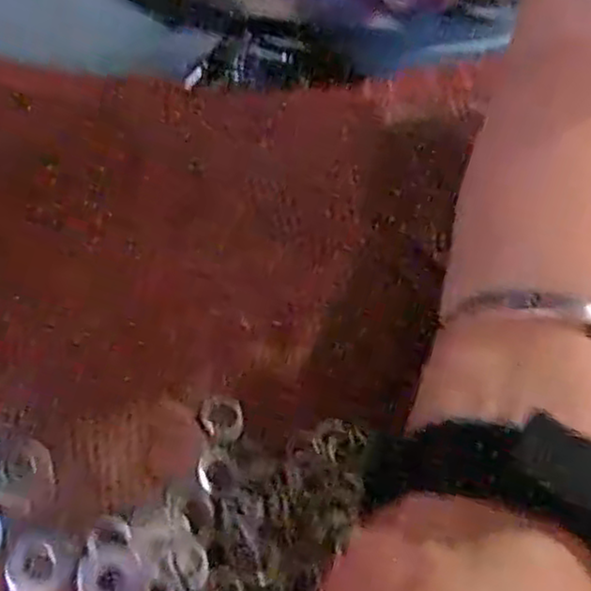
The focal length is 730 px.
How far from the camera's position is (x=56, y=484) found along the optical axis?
24.4cm

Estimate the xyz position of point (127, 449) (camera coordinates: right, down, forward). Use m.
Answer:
(-0.057, 0.052, 0.248)

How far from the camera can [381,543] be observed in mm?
164

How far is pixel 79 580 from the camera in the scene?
9.26 inches

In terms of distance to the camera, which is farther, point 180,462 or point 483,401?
point 180,462

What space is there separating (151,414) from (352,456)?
0.233 feet

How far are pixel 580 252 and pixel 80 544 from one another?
18.2cm

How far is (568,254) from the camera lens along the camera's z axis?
21.2cm

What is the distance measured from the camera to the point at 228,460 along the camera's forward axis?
0.249m

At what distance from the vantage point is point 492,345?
0.196 m

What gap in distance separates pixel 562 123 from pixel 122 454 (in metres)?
0.182

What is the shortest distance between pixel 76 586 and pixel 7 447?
0.167 feet

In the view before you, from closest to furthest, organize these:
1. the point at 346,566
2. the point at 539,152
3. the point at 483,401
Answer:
the point at 346,566 → the point at 483,401 → the point at 539,152

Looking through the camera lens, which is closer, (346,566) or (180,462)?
(346,566)

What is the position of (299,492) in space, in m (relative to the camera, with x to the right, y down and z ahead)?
(0.001, 0.065, 0.241)

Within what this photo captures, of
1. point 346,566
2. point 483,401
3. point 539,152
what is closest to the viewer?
point 346,566

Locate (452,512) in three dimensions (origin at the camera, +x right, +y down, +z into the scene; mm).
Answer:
(35, 49, 163)

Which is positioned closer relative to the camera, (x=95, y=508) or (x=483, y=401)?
(x=483, y=401)

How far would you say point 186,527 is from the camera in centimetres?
24.0

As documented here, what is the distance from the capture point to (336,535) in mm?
230

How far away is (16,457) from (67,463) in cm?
1.7

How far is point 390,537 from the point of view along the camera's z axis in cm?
16.4
